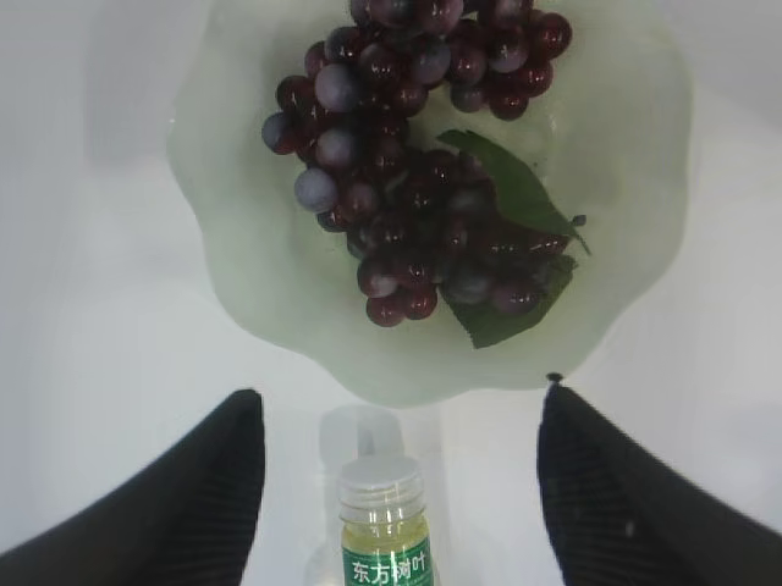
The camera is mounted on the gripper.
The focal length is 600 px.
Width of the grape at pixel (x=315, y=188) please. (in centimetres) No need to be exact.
2

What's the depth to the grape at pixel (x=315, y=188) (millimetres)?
241

